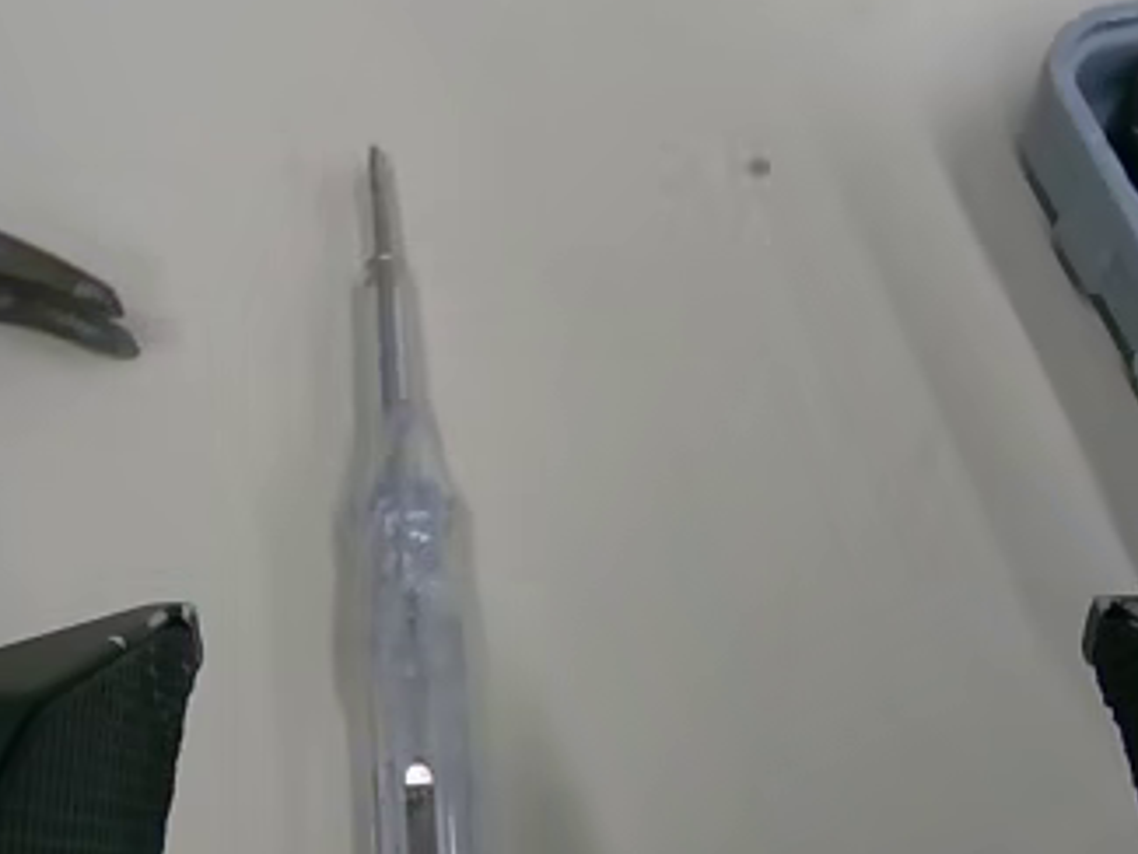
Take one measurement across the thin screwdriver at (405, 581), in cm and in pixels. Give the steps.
Actual size ~ 1.2 cm
Edges: (372, 583), (459, 580)
Size in the image = sqrt((459 - 372)**2 + (583 - 580)**2) = 87 px
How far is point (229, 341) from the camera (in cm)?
21.0
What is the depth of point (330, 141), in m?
0.226
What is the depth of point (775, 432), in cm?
20.6
